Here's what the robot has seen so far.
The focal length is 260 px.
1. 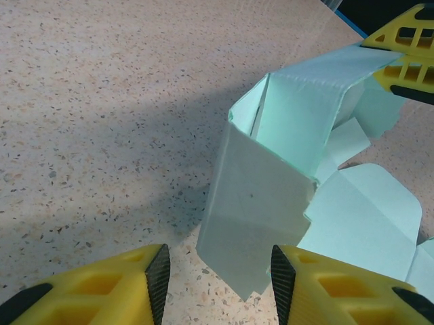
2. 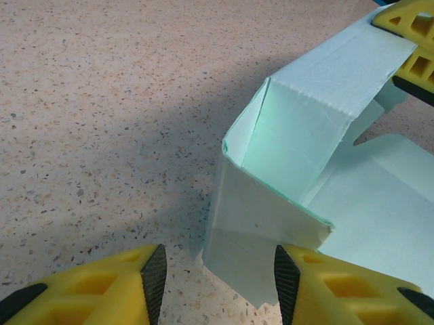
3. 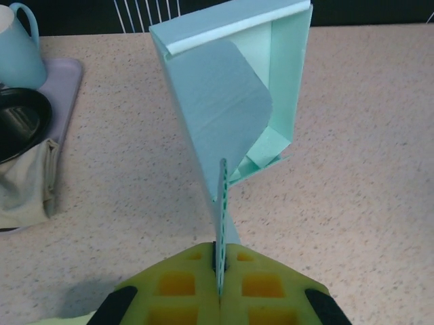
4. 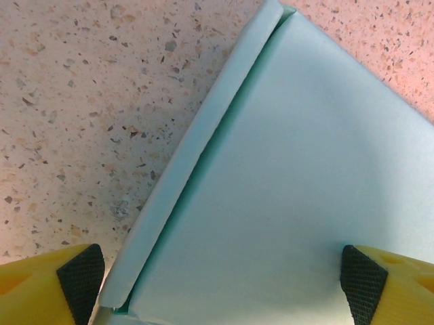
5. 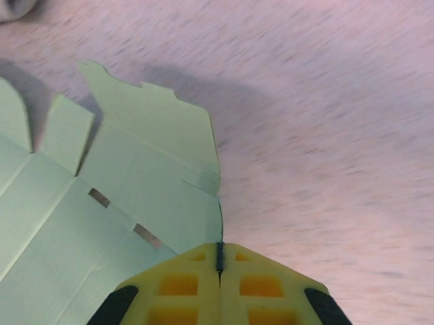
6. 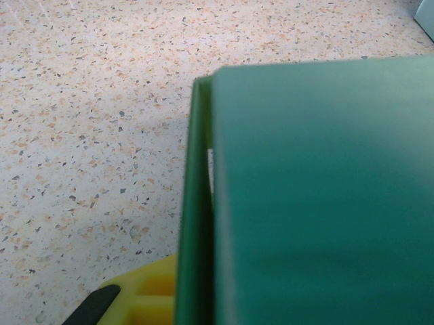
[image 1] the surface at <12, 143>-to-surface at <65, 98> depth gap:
36 millimeters
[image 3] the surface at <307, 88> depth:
441 millimeters
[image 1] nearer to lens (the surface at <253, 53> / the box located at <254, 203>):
The box located at <254, 203>
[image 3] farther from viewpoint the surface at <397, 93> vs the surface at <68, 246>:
The surface at <397, 93>
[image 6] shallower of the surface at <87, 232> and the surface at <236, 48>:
The surface at <87, 232>
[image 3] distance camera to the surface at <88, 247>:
315 millimeters
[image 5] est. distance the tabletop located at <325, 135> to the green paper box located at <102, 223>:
163 millimeters
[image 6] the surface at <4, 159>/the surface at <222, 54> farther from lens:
The surface at <222, 54>
